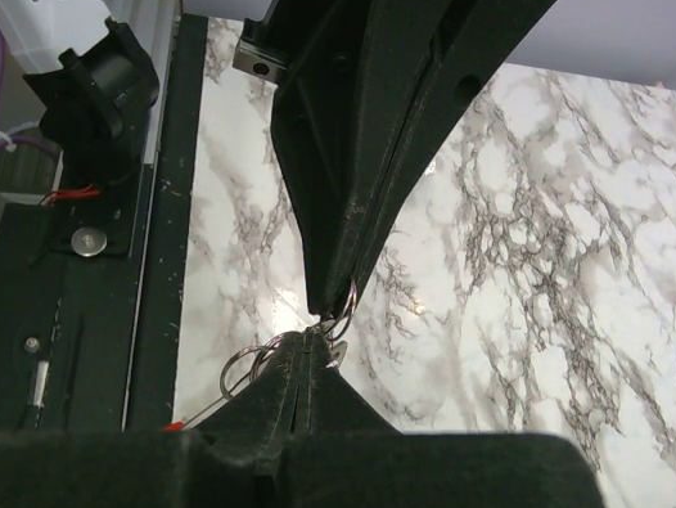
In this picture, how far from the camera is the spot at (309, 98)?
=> ~17cm.
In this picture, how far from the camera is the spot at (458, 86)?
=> ~15cm.
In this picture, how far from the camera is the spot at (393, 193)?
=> ~16cm.
